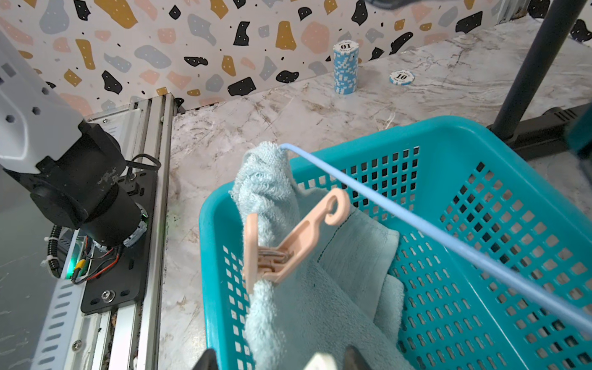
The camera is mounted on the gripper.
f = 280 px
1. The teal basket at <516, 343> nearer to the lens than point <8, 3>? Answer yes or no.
yes
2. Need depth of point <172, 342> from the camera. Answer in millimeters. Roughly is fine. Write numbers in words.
two hundred seventy-five millimetres
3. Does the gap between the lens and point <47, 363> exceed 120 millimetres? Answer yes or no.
yes
